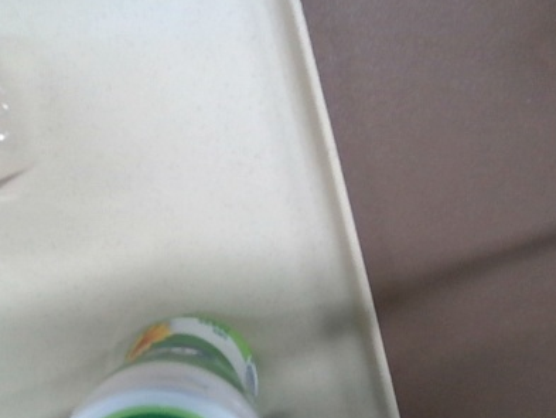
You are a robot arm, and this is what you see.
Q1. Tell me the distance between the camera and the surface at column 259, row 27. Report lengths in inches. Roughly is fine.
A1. 8 in

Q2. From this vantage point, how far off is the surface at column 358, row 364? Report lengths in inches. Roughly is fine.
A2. 8 in

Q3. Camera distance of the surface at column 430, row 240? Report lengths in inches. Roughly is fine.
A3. 8 in

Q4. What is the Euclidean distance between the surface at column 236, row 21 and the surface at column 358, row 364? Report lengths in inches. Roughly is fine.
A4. 5 in

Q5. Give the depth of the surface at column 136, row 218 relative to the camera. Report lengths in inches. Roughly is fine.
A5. 8 in

